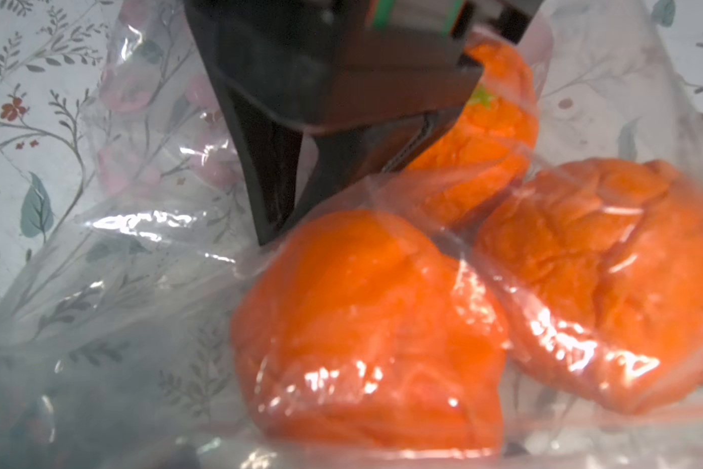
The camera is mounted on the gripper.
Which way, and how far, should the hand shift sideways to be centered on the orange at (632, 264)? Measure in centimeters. 6.8 centimeters right
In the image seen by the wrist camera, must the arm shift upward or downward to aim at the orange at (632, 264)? up
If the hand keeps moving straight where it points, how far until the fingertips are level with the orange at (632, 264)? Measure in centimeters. 1.0 centimeters
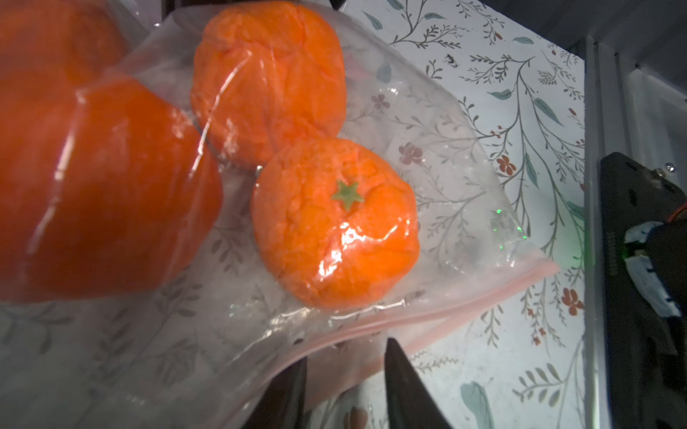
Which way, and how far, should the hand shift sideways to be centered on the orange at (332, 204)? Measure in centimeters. 0.4 centimeters left
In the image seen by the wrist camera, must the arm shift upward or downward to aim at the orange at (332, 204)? up
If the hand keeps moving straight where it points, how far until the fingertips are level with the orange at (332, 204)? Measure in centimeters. 1.3 centimeters
